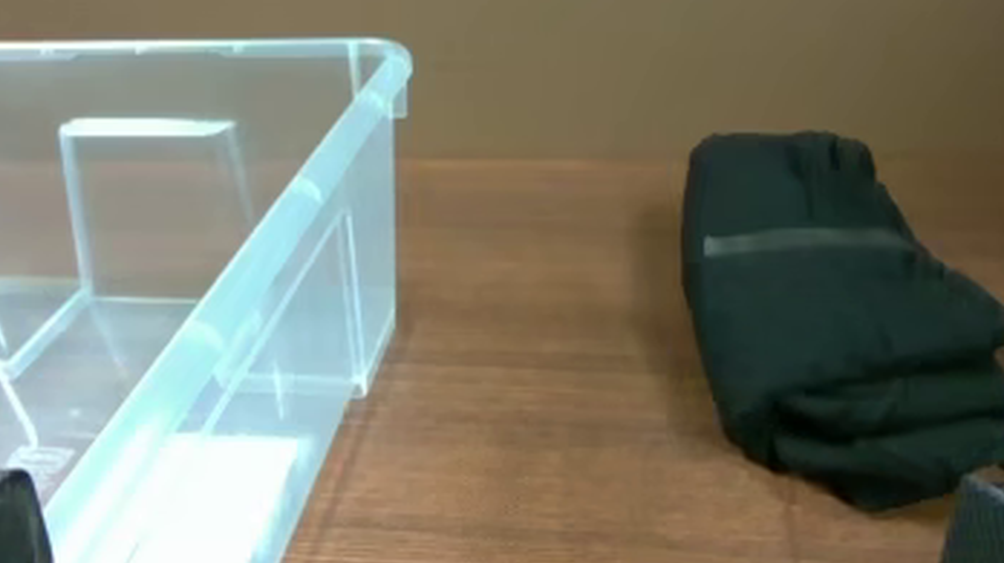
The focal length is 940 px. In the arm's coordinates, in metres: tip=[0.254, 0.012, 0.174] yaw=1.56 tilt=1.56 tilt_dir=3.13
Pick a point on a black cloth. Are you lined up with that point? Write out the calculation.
Black cloth: pixel (846, 313)
Going straight down, the gripper lands: below the image
Error right in the image ≈ 0.121 m
Error up in the image ≈ 0.238 m
Image right, in the arm's axes = (cos(yaw), sin(yaw)) = (cos(1.56), sin(1.56)) = (0.011, 1.000)
Image up, in the arm's axes = (-sin(yaw), cos(yaw)) = (-1.000, 0.011)
Move = error right · image right + error up · image up = 0.121 · (0.011, 1.000) + 0.238 · (-1.000, 0.011) = (-0.237, 0.124) m
New position = tip + move = (0.254, 0.012) + (-0.237, 0.124) = (0.017, 0.136) m
Length of the move = √((-0.237)² + 0.124²) = 0.267 m
Lined up (within 0.02 m)? 0.267 ≥ 0.02, so no
